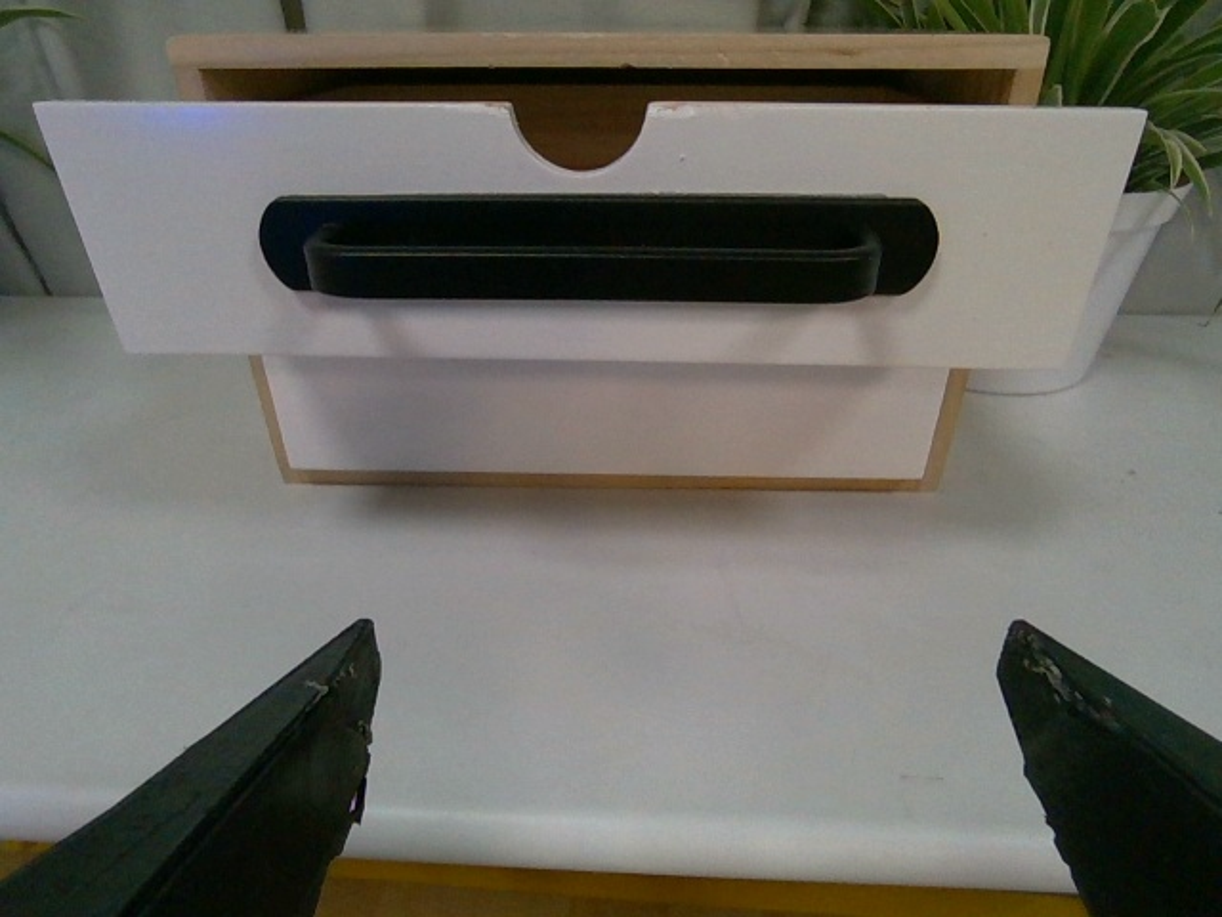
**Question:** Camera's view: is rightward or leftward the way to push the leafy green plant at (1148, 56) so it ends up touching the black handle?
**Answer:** Leftward.

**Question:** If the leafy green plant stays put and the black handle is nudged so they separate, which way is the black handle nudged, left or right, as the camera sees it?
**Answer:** Left.

